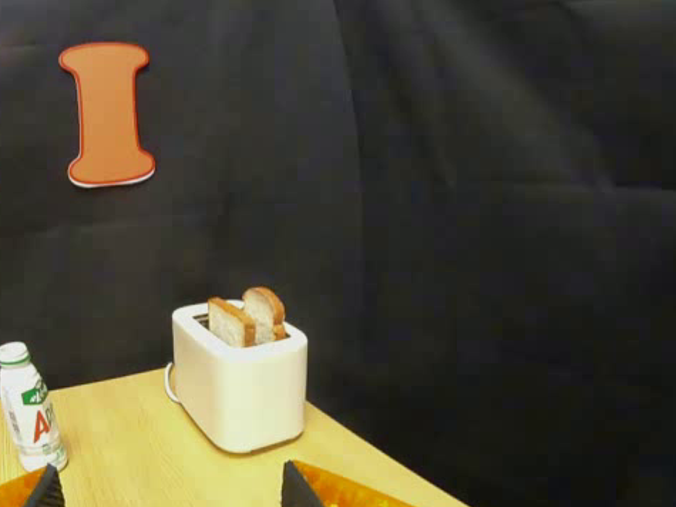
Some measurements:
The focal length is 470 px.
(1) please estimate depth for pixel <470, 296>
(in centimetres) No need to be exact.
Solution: It's 88 centimetres away.
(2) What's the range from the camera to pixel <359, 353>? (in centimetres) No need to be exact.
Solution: Approximately 111 centimetres.
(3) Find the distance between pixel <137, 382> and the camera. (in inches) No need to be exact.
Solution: Its depth is about 27 inches.
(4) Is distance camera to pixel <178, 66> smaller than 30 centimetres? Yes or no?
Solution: no
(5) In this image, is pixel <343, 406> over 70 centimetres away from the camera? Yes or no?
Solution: yes
